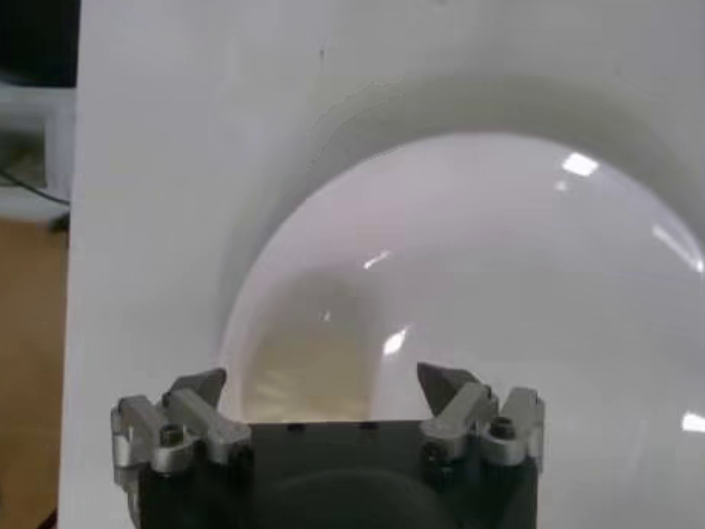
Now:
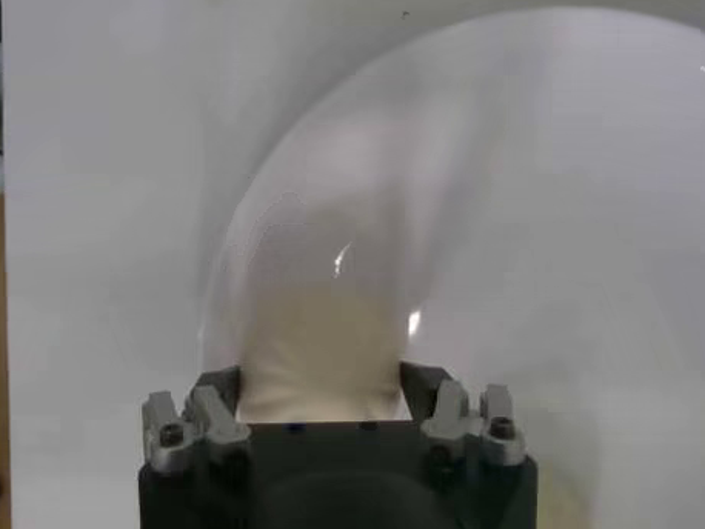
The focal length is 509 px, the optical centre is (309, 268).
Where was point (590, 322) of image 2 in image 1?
[519, 351]
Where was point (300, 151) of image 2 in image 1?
[306, 220]
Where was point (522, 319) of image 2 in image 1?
[468, 348]
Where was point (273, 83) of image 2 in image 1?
[285, 166]
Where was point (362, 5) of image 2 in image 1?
[354, 111]
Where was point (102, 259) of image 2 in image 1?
[149, 293]
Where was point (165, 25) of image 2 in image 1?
[205, 119]
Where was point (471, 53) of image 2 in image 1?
[431, 154]
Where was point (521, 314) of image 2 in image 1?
[467, 344]
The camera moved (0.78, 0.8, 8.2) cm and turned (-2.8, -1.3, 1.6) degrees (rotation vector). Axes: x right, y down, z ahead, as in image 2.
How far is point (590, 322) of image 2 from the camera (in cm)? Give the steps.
In image 1: (519, 351)
Lens distortion: small
Without the rotation = (519, 351) rotated by (2.8, 1.3, -1.6) degrees = (533, 320)
Shift in x = 533 - 590 = -57 px
Pixels from centre = 533 - 309 = 224 px
Depth = (focal length * move right - pixels from centre * move ahead) / shift = (509 * 0.78 - 224 * 8.2) / (-57) = (397.02 - 1836.8) / (-57) = -1439.78 / (-57) = 25.3 cm
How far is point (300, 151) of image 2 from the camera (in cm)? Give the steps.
In image 1: (306, 220)
Lens distortion: small
Without the rotation = (306, 220) rotated by (2.8, 1.3, -1.6) degrees = (316, 195)
Shift in y = 195 - 151 = 44 px
Pixels from centre = 195 - 268 = -73 px
Depth = (focal length * move down - pixels from centre * move ahead) / shift = (509 * 0.8 - (-73) * 8.2) / 44 = (407.2 - (-598.6)) / 44 = 1005.8 / 44 = 22.9 cm
